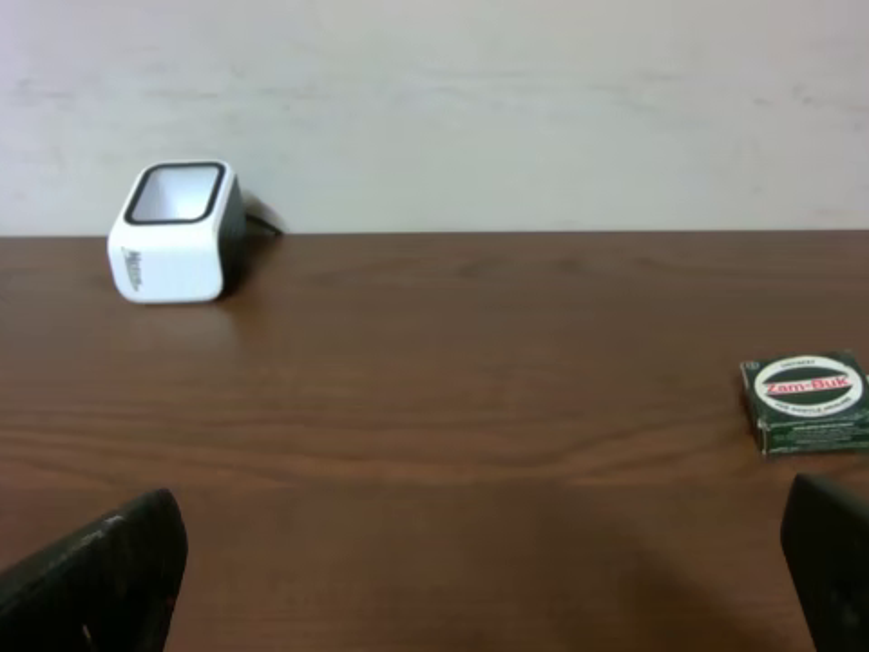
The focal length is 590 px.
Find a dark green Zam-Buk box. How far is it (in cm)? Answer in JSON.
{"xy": [817, 413], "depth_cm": 32.9}
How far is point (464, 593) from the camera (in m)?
0.267
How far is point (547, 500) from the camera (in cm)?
31.2
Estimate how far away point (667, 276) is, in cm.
53.3
